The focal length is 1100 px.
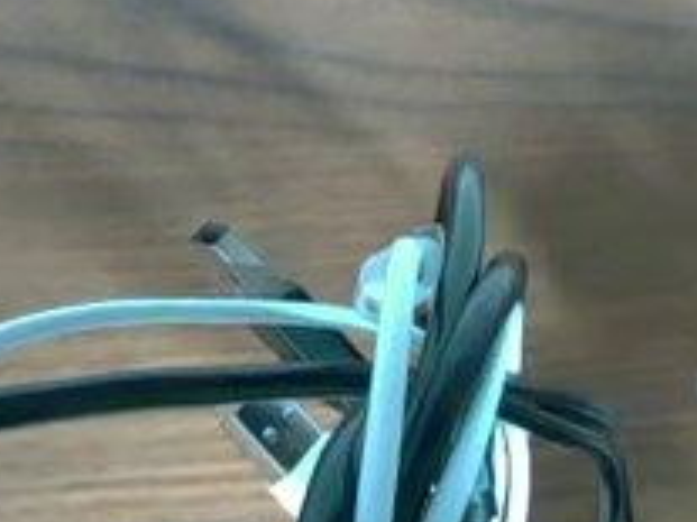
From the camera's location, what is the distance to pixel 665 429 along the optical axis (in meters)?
0.366

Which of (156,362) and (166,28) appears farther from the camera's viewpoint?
(166,28)

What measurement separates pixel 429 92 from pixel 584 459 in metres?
0.132

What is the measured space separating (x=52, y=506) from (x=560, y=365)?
6.60 inches

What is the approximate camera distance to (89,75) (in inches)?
13.27

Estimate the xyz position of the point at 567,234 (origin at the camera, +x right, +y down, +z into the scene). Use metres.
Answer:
(0.074, -0.009, 0.375)

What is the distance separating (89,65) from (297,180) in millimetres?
72

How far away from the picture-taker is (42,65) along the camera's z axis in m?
0.333

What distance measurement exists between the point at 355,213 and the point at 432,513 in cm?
25.7

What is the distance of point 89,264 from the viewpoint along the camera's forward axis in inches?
12.63

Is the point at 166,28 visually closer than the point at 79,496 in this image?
No

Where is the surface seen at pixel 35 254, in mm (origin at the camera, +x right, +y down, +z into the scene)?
(-91, -2, 317)

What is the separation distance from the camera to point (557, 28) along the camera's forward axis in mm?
397

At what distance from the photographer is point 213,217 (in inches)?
13.26

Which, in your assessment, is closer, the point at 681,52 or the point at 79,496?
the point at 79,496

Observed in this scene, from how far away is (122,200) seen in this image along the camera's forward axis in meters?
0.329

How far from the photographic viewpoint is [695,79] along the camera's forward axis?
16.18 inches
